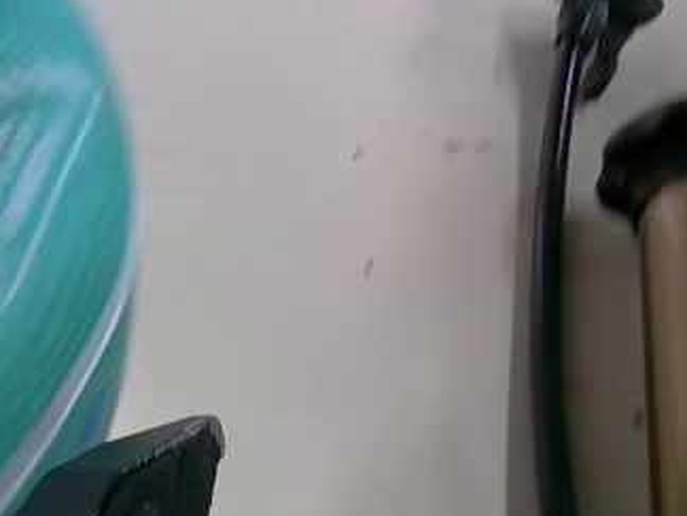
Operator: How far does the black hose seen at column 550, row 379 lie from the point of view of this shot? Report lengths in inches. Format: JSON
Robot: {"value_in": 6.9}
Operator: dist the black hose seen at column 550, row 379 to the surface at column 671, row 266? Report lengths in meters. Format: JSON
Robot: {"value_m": 0.034}
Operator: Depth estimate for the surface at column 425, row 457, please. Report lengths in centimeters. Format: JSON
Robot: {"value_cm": 16.8}
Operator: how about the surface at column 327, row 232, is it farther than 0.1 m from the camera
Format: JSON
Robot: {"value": true}
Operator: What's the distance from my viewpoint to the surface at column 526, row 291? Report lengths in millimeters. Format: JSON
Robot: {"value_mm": 193}
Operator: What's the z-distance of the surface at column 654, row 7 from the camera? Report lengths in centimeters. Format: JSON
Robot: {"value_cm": 23.2}
